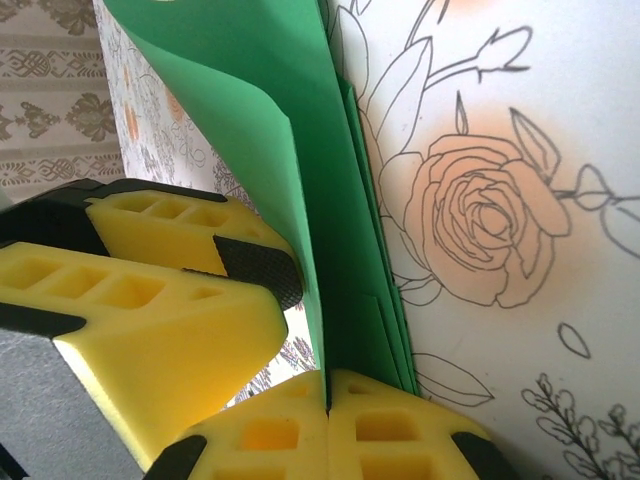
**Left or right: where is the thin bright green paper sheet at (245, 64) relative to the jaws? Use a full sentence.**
Horizontally, the thin bright green paper sheet at (245, 64) is offset from the gripper to the left.

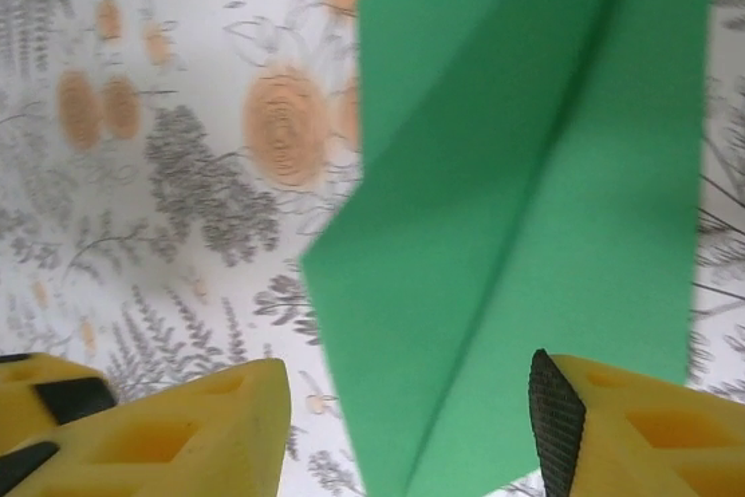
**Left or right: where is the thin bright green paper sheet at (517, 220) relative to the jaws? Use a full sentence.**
Horizontally, the thin bright green paper sheet is offset from the gripper to the right.

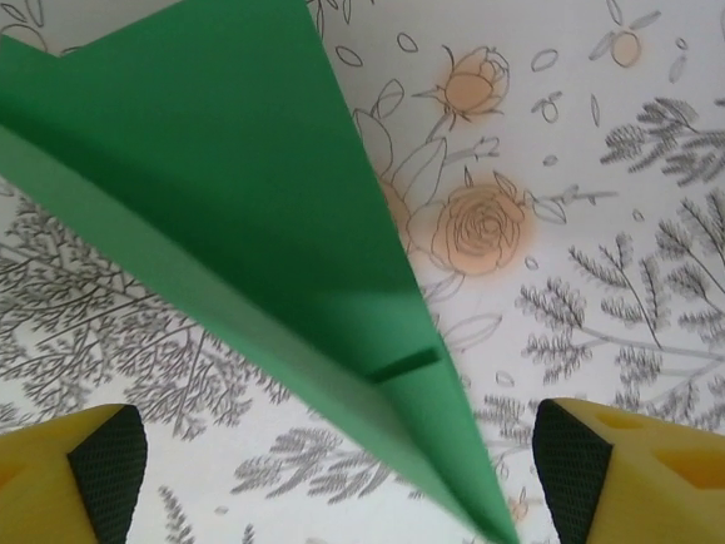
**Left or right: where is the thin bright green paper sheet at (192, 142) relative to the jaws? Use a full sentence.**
Horizontally, the thin bright green paper sheet is offset from the gripper to the left.

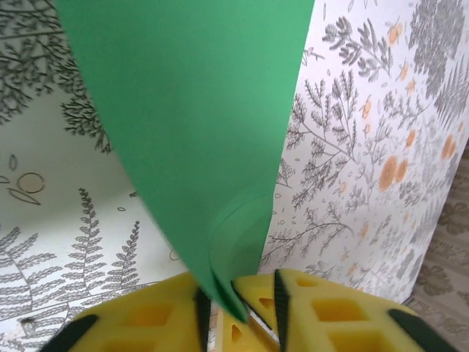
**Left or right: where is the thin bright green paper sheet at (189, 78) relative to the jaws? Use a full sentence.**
Horizontally, the thin bright green paper sheet is offset from the gripper to the left.

